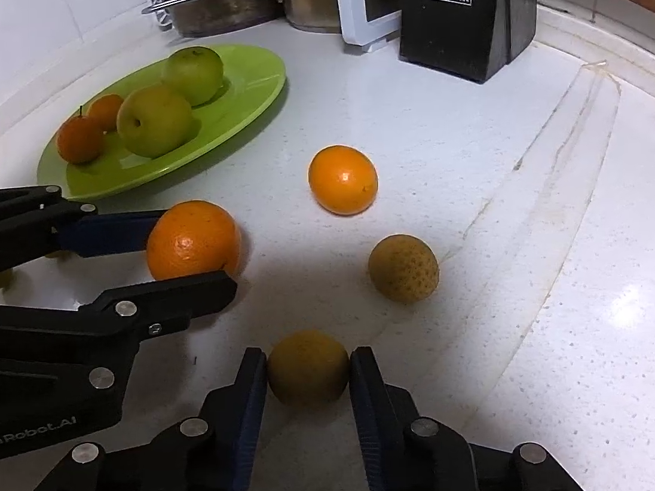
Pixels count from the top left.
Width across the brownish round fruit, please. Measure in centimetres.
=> That'd be about 3 cm.
